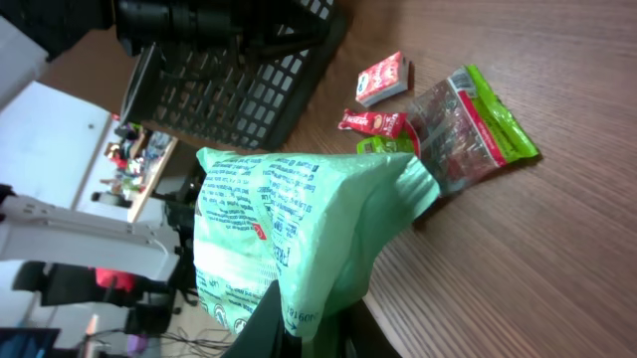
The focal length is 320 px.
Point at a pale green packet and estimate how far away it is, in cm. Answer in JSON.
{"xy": [302, 213], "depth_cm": 7.5}
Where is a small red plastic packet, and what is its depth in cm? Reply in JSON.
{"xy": [374, 123], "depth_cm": 43.5}
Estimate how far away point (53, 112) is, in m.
2.133
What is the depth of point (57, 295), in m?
2.325
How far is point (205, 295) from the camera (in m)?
0.128
